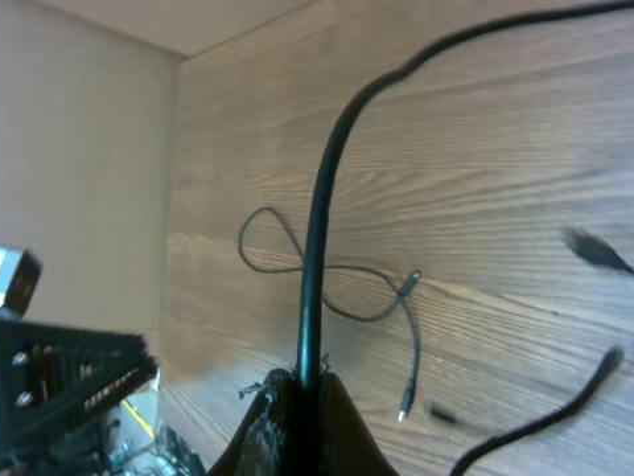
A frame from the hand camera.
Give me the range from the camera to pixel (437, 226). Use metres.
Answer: It's about 0.468m away.
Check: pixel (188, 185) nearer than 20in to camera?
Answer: No
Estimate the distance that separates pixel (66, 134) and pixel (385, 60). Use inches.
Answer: About 25.1in, straight-line.
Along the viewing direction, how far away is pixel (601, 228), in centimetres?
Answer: I'd say 35.6cm.
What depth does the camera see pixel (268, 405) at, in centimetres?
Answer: The depth is 7.4cm.
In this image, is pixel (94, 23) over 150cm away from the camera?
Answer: No
